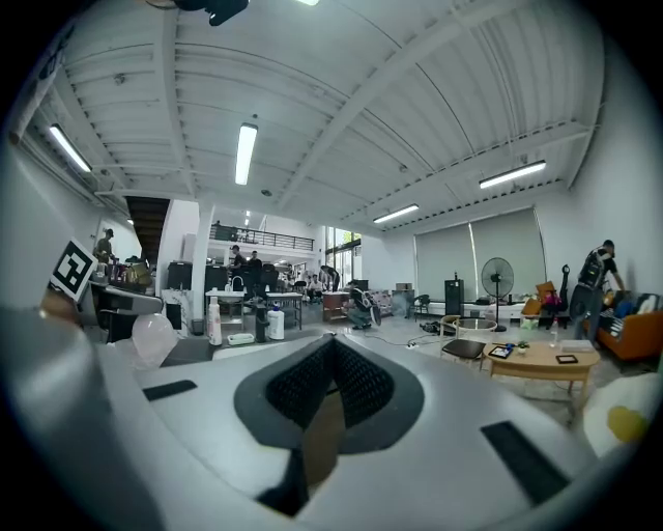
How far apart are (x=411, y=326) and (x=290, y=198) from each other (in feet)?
14.157

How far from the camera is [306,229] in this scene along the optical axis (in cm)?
717.9

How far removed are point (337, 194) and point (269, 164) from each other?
1.574 metres

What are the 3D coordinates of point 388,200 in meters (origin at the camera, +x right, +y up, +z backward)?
(1.277, 1.356, -3.366)

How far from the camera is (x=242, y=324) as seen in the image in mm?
2788

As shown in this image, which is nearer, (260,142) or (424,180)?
(260,142)

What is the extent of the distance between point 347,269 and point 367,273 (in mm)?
867

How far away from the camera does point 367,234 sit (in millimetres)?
5466

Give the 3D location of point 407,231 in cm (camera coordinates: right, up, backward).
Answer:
(255.3, 95.9, -505.4)

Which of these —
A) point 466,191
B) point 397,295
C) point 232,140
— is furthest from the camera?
point 397,295

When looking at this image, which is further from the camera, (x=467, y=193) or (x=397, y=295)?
(x=397, y=295)

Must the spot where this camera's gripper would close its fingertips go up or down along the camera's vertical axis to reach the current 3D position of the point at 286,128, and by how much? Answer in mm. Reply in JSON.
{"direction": "up", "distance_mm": 1768}

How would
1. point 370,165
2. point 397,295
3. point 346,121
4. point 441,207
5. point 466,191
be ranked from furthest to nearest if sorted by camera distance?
1. point 397,295
2. point 441,207
3. point 466,191
4. point 370,165
5. point 346,121

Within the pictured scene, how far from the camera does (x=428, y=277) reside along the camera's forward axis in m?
4.519

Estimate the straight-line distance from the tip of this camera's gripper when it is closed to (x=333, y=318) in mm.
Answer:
4311

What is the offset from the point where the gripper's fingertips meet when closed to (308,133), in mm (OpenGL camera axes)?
(-331, 1753, -1654)

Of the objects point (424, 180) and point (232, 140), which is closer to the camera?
point (232, 140)

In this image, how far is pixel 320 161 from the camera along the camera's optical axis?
7.609 feet

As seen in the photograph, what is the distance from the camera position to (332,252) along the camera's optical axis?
23.518 ft

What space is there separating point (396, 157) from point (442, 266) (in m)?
3.554

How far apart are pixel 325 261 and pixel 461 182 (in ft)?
19.062

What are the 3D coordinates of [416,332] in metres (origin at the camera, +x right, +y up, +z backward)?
(1.818, -1.582, -2.998)

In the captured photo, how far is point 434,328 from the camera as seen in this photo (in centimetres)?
287.2

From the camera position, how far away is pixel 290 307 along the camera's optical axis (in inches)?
155.06

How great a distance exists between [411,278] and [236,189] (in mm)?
5597

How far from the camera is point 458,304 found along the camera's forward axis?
10.614ft

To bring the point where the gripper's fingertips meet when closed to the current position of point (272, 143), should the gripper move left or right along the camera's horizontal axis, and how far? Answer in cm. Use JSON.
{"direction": "left", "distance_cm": 87.3}
